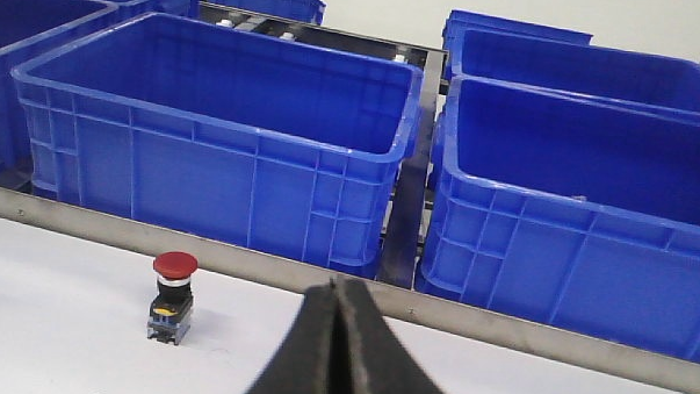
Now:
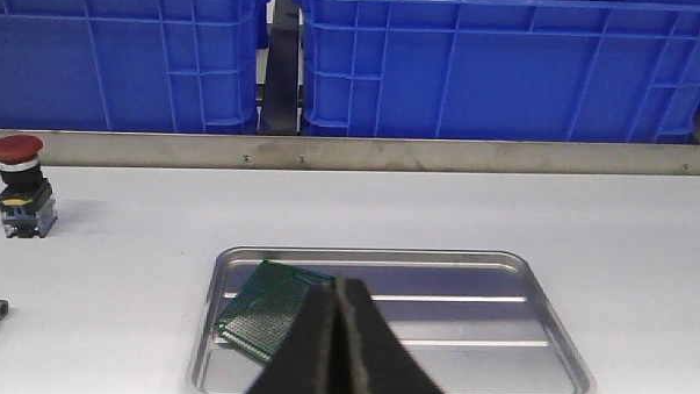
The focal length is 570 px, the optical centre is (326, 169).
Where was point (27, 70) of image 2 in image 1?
[194, 184]
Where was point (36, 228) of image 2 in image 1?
[173, 336]
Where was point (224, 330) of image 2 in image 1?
out of view
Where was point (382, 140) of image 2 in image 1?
[494, 313]
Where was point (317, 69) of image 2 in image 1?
[444, 235]
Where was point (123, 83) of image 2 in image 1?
[269, 211]
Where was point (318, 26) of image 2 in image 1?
[454, 200]
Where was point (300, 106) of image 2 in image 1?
[418, 255]
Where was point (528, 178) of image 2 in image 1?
[640, 388]
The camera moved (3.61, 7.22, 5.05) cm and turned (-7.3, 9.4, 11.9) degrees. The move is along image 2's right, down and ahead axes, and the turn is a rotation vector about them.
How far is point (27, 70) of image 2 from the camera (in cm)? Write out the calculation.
Same point in image 1: (194, 184)
Lens distortion: small
Corrected for the turn = (194, 184) rotated by (7.3, -9.4, -11.9) degrees = (90, 149)
Parallax in y = 149 − 70 = 79 px
Pixels from centre = 149 − 169 = -20 px
Depth = (focal length × move down − pixels from centre × move ahead) ÷ parallax = (570 × 7.22 − (-20) × 5.05) ÷ 79 = (4115.4 − (-101)) ÷ 79 = 4216.4 ÷ 79 = 53.4 cm
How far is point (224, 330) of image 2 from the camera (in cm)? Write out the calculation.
Same point in image 1: out of view, so can't triangulate
Depth ≈ 37.3 cm
